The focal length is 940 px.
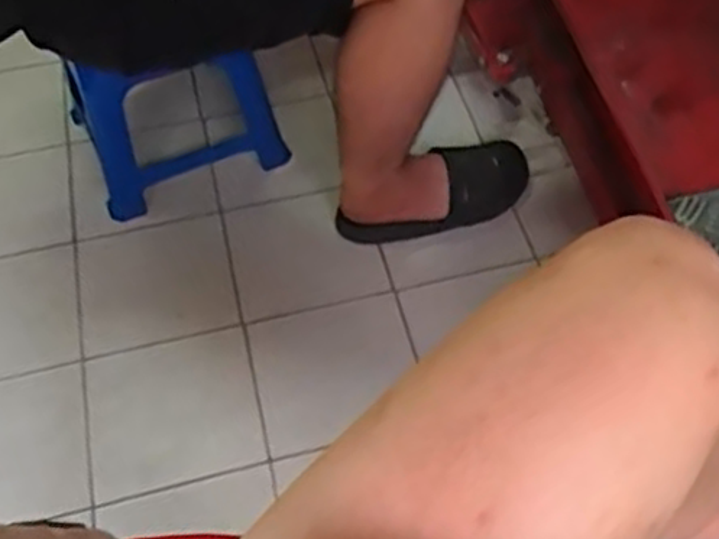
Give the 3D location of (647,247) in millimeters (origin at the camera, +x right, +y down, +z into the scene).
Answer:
(113, -9, 358)

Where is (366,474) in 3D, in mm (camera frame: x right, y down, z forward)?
(3, 79, 365)

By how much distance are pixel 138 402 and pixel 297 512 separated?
838 mm

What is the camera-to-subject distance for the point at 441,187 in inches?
49.85

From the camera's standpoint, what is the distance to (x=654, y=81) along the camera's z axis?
988mm

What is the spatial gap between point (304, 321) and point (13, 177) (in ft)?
1.676

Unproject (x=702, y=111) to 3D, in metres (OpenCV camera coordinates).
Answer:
(0.369, -0.170, 0.974)

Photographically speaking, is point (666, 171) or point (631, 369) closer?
point (631, 369)

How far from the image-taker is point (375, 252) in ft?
4.119

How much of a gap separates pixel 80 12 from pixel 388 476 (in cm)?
81.2

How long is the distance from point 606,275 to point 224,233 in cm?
100.3

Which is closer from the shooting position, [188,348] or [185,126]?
[188,348]

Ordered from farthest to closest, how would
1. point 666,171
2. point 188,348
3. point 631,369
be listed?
point 188,348 > point 666,171 > point 631,369

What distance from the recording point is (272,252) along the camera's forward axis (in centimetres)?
129.0

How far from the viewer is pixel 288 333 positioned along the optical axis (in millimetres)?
1202

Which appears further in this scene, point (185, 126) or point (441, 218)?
point (185, 126)

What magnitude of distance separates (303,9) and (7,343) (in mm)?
564

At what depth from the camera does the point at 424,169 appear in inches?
48.64

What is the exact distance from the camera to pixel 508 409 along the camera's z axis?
1.126 ft

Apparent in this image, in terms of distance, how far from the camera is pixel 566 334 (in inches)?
13.69

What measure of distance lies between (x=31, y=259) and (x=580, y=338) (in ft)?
3.551

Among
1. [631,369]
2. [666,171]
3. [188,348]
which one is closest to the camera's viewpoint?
[631,369]

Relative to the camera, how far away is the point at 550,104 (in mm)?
1406
